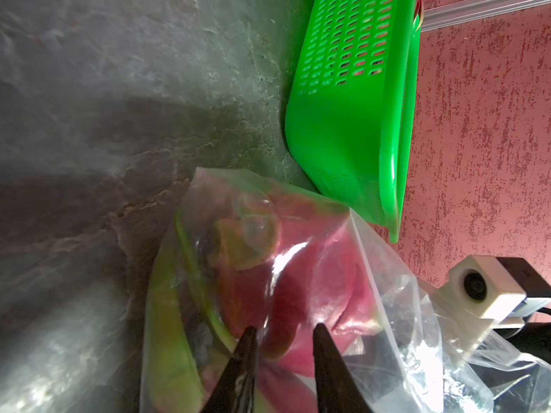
<question>Is the spot at <514, 276> less than 7 cm out from the lens?
Options: No | Yes</question>
<answer>No</answer>
<question>What's the range from the camera to the spot at <216, 373>?
Options: 9 cm | 5 cm</question>
<answer>9 cm</answer>
<question>What's the depth of the spot at <175, 60> in this frame?
Options: 43 cm | 12 cm | 22 cm</question>
<answer>12 cm</answer>
<question>how far is it the spot at <216, 373> to the spot at <185, 84>
Options: 22 cm | 13 cm</question>
<answer>13 cm</answer>
<question>Which is nearer to the camera, would you say: the spot at <465, 155> or the spot at <128, 253>?
Options: the spot at <465, 155> | the spot at <128, 253></question>
<answer>the spot at <128, 253></answer>
<question>Is the spot at <174, 80> nearer than 9.1 cm to the camera or not?
Options: Yes | No</question>
<answer>No</answer>
<question>Find the real distance, not the image one, between the spot at <128, 253> and the spot at <465, 155>.
Options: 75 cm | 112 cm | 168 cm</question>
<answer>75 cm</answer>
<question>How far from the camera would you say the spot at <185, 84> is?
Options: 12 cm | 20 cm | 34 cm</question>
<answer>12 cm</answer>
